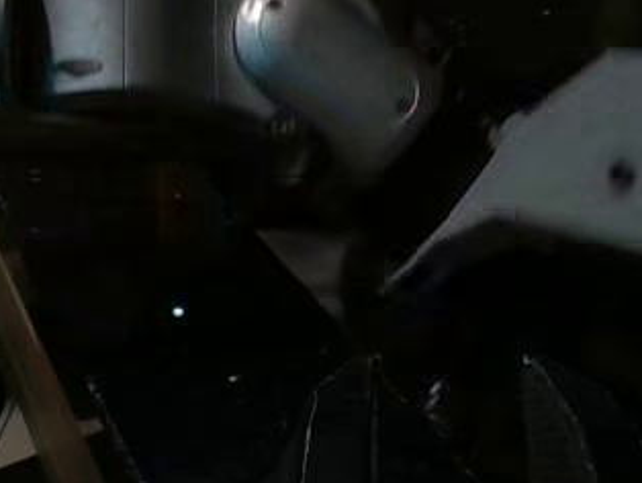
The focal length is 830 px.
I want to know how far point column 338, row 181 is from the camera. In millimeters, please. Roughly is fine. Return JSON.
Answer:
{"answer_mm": 217}
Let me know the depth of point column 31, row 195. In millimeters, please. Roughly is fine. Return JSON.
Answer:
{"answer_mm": 306}
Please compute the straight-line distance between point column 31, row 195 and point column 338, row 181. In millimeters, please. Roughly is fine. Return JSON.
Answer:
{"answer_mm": 140}
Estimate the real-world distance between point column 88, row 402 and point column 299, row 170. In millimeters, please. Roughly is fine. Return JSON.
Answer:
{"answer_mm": 84}
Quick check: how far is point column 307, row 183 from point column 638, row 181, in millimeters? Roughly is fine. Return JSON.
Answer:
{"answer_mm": 97}
